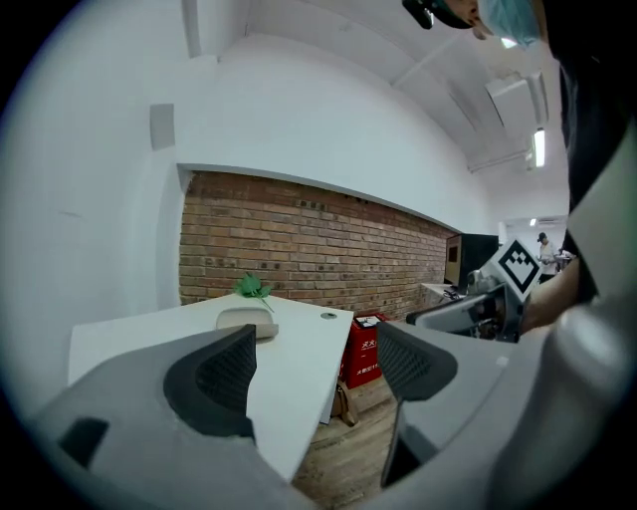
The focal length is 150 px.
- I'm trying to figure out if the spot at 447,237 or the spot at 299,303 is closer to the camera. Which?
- the spot at 299,303
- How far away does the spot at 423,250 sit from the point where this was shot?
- approximately 144 cm
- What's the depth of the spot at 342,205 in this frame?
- approximately 106 cm
